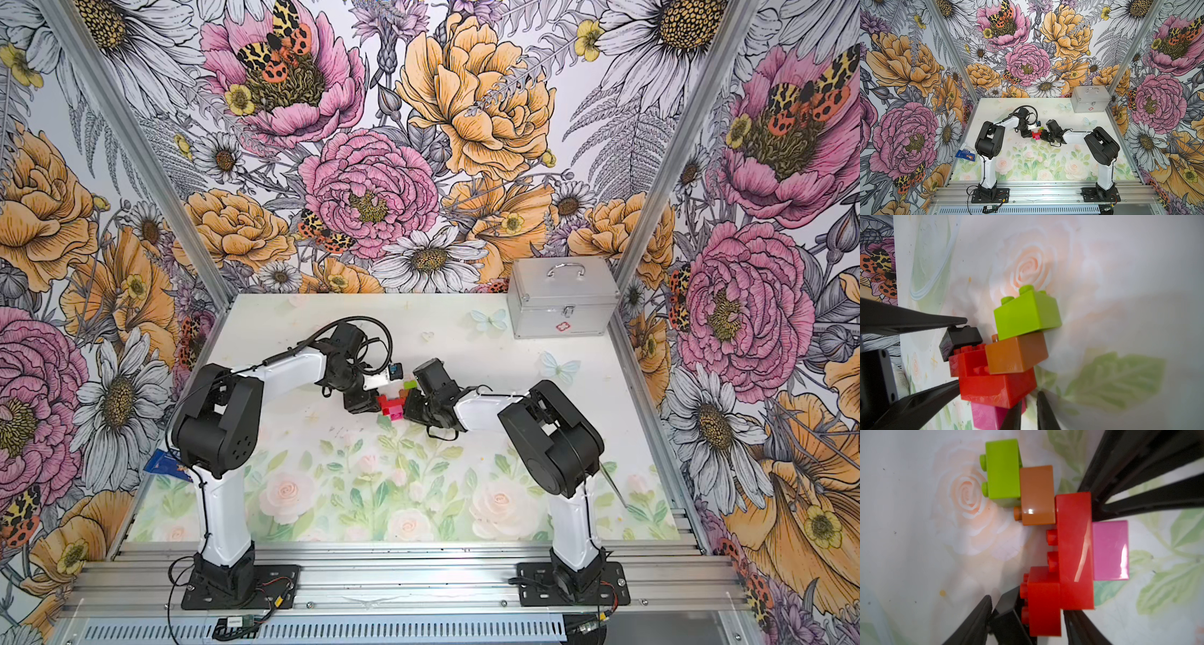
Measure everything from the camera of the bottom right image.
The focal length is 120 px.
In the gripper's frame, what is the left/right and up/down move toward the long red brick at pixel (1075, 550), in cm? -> 2.8 cm right; 4.8 cm up
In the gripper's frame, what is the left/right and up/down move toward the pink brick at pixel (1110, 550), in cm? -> 4.8 cm right; 4.8 cm up
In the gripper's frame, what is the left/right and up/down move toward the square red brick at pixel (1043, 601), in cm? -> 0.9 cm right; 2.2 cm up
